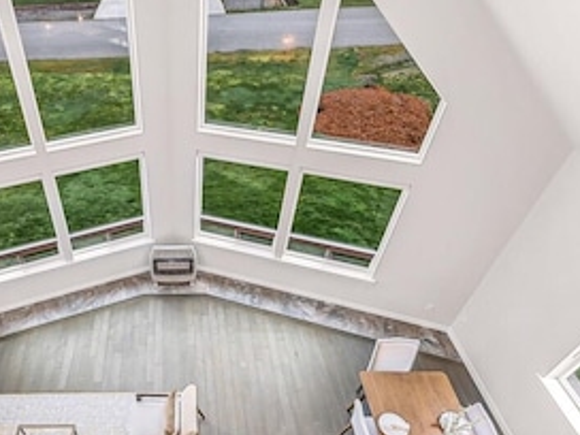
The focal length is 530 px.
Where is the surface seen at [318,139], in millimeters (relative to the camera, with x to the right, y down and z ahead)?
(217, -814, 6041)

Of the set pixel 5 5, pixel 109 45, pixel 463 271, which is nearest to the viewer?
pixel 5 5

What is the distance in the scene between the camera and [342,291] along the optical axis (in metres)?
7.02

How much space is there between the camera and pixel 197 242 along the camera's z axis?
7.03 meters

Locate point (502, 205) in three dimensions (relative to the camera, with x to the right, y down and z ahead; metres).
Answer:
(2.00, -0.08, 6.00)

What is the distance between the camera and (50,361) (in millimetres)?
5711

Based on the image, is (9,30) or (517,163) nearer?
(9,30)

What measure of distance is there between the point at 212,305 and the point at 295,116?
2.62 metres

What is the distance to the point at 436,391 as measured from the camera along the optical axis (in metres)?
5.28

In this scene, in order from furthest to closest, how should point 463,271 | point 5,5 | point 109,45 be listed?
point 463,271, point 109,45, point 5,5

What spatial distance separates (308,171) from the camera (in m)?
6.20

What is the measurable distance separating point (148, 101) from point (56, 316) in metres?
2.96

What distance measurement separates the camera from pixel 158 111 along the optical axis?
597 centimetres

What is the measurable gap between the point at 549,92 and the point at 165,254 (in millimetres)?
4325

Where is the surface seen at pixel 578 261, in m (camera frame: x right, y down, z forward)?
(2.37, 0.42, 5.29)

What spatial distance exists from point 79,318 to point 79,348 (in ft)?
1.70

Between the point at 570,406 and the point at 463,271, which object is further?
the point at 463,271

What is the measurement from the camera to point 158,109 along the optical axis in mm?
5952

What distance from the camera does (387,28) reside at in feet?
17.2

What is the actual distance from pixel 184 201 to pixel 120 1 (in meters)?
2.49

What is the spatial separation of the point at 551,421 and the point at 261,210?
3.68 metres

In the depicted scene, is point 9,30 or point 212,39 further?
point 212,39

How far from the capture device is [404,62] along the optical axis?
17.9ft
